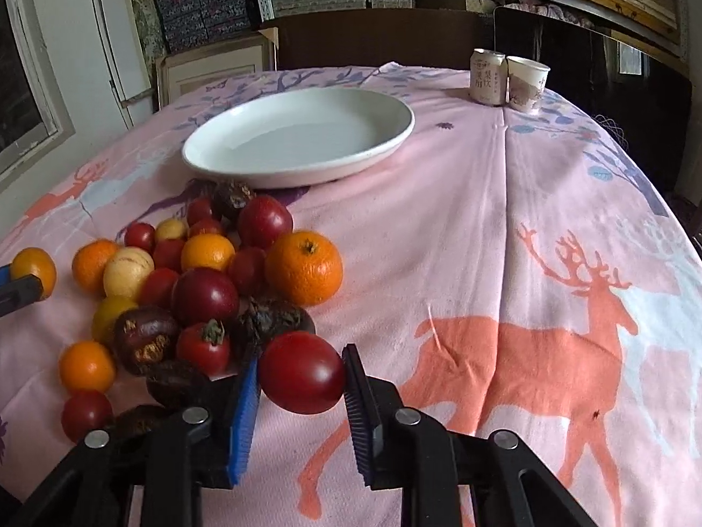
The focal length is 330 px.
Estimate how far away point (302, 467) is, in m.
0.13
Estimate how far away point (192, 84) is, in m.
1.32
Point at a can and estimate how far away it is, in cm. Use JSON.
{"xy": [488, 77], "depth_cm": 39.6}
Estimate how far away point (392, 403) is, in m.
0.08
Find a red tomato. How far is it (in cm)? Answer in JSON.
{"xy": [301, 371], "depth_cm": 10.5}
